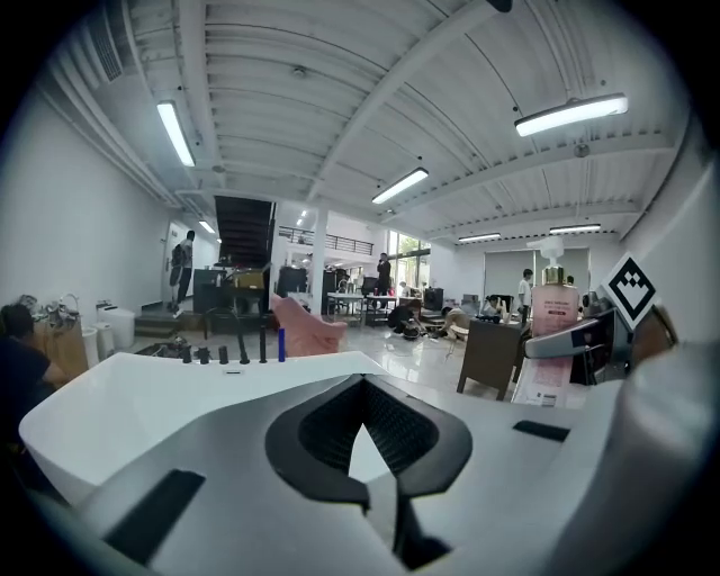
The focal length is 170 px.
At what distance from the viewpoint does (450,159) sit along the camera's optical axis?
6.383 ft

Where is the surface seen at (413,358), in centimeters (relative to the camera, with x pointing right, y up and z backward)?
(80.1, -105.6, -241.5)

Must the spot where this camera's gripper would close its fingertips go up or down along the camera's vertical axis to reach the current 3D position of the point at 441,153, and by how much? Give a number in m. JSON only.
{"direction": "up", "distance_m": 1.952}

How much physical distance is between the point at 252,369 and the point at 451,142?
3.000 meters

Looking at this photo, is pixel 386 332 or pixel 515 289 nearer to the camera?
pixel 386 332

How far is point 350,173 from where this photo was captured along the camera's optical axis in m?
2.620

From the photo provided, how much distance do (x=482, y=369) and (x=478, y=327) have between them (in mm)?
403

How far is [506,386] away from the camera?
1.092 meters

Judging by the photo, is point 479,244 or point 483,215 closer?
point 483,215

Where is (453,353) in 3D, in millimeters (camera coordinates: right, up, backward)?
(1567, -1093, -2548)

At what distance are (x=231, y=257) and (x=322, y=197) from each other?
2635 millimetres

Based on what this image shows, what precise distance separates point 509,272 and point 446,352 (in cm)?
421.9

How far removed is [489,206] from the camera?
9.902 feet

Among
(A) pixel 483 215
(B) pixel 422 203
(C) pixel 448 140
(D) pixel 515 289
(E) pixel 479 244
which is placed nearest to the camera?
(C) pixel 448 140

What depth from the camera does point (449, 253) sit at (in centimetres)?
571.9

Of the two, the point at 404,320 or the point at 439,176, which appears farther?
the point at 404,320

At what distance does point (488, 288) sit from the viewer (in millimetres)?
5047

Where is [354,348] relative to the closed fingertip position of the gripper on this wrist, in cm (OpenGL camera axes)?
(-10.4, -94.1, -264.4)

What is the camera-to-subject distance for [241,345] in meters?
0.724

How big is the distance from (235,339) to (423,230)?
18.293 ft

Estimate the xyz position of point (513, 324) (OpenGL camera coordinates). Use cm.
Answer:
(138.9, -32.4, -122.2)

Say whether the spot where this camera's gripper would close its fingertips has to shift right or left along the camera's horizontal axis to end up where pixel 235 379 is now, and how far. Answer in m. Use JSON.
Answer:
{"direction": "left", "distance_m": 0.592}

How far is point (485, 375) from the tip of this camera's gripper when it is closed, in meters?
1.805

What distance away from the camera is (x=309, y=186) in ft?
9.884

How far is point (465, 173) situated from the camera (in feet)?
7.209

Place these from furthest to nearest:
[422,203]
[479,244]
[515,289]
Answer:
[479,244] > [515,289] > [422,203]

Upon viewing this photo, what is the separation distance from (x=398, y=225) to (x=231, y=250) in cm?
450.3
